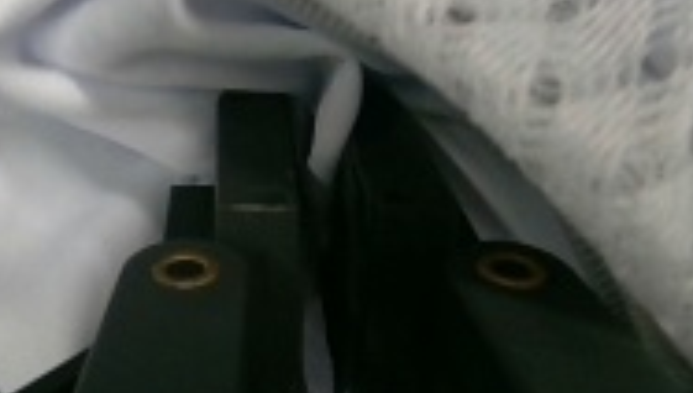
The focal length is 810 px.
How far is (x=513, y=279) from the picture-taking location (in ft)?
0.25

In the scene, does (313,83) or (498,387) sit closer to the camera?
(498,387)

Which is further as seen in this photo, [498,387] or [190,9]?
[190,9]

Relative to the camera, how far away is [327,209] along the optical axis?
9.4cm

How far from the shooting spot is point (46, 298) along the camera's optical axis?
0.321 feet

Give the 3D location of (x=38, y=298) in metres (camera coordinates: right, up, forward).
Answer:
(-0.039, -0.013, 0.098)

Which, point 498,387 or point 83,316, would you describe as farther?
point 83,316

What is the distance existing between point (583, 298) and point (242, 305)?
0.03 meters

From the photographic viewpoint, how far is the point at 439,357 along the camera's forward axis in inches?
3.15

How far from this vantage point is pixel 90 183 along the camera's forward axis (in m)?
0.10

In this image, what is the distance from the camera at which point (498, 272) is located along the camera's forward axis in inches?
3.03

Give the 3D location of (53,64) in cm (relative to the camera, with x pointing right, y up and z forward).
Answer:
(-3.8, 1.7, 9.9)

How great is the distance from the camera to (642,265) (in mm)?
79

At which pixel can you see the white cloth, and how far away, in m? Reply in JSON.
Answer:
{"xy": [79, 20], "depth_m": 0.095}

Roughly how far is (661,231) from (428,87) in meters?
0.03

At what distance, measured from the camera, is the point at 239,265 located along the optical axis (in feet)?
0.23

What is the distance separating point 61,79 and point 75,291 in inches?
1.04

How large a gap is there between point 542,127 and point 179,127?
44 millimetres
